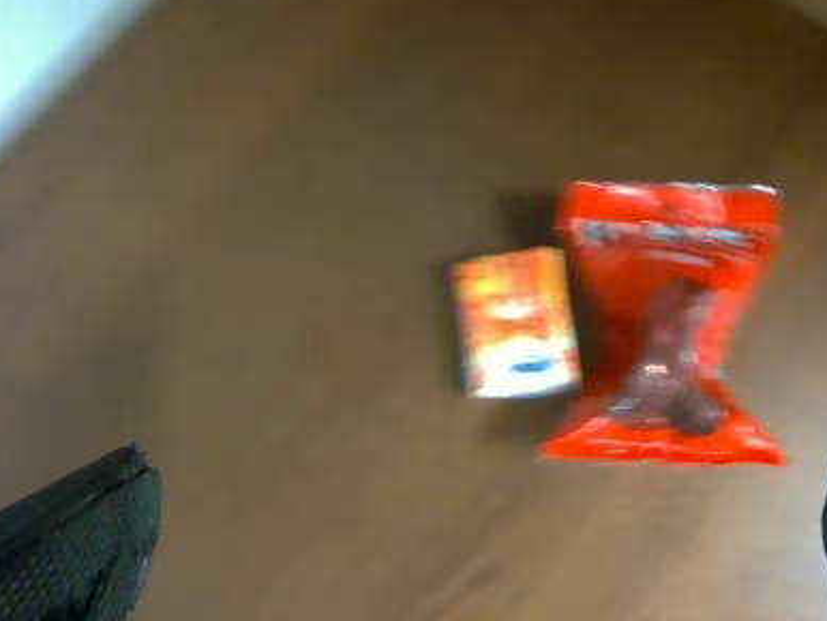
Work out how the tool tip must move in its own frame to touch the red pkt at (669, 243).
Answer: 8.9cm to the right / 7.8cm down / 24.4cm forward
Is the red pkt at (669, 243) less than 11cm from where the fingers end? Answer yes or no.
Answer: no
